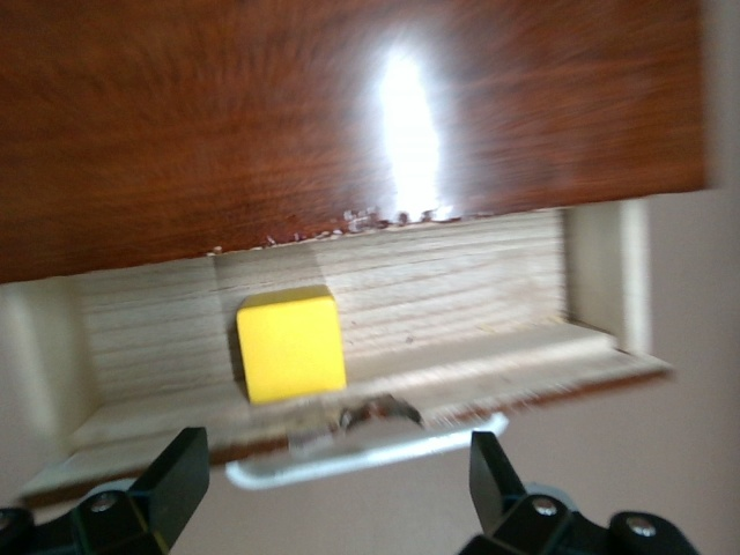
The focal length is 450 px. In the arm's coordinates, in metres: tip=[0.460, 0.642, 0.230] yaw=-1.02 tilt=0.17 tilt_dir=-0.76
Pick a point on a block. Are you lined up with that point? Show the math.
Block: pixel (290, 345)
Spot straight below the gripper: (327, 379)
Error right in the picture ≈ -0.019 m
Error up in the picture ≈ 0.020 m
Picture right, in the arm's axes = (cos(yaw), sin(yaw)) = (cos(-1.02), sin(-1.02)) = (0.523, -0.852)
Picture up, in the arm's axes = (-sin(yaw), cos(yaw)) = (0.852, 0.523)
Move = error right × picture right + error up × picture up = -0.019 × (0.523, -0.852) + 0.020 × (0.852, 0.523) = (0.007, 0.027) m
New position = tip + move = (0.460, 0.642) + (0.007, 0.027) = (0.467, 0.669) m
Distance to move = √(0.007² + 0.027²) = 0.028 m
Lined up (within 0.02 m)? 0.028 ≥ 0.02, so no
